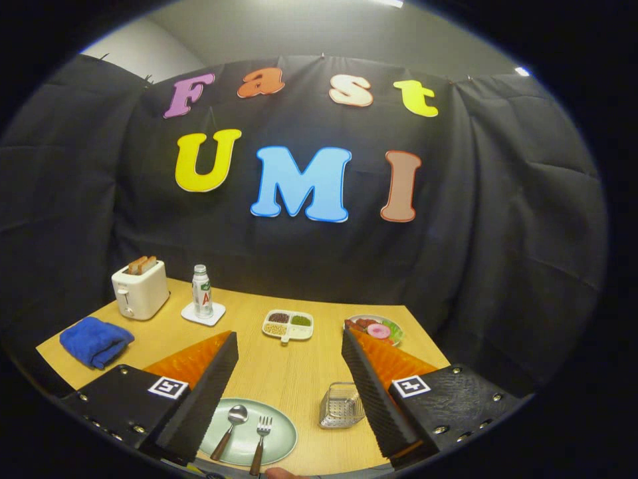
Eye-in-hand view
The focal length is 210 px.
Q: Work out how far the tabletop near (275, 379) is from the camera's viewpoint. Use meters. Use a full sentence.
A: Measured from the camera, the tabletop near (275, 379) is 0.370 meters away.
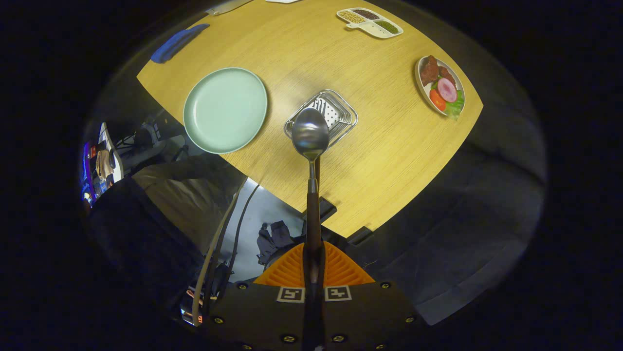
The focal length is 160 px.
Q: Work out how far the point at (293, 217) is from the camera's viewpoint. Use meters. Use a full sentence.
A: Measured from the camera, the point at (293, 217) is 1.135 meters away.
